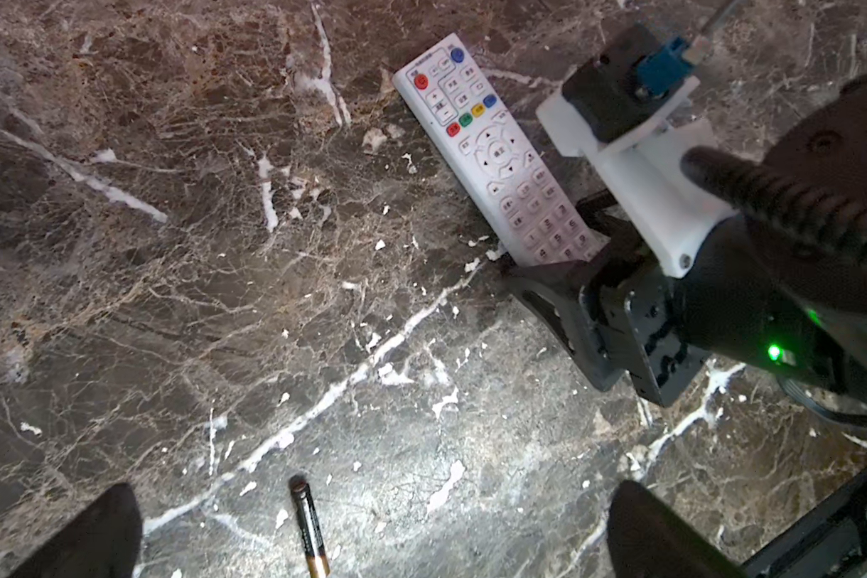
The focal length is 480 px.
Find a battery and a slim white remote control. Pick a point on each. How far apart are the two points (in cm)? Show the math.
Battery: at (310, 531), depth ≈ 24.7 cm
Slim white remote control: at (452, 99), depth ≈ 28.7 cm
Gap in the image plane ≈ 23.3 cm
Depth gap = 28.7 - 24.7 = 4.0 cm
Straight-line distance = sqrt(gap in the image plane^2 + depth gap^2) = sqrt(23.3^2 + 4.0^2) = 23.6 cm
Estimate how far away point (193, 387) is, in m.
0.24
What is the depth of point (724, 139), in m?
0.37
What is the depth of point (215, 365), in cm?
24.9
